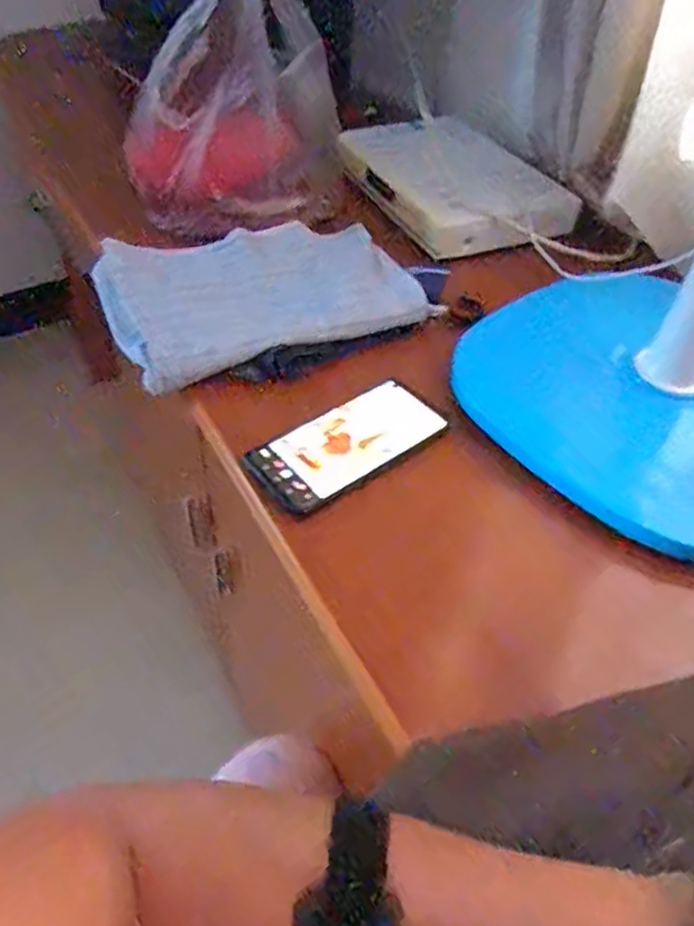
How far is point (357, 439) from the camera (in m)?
0.544
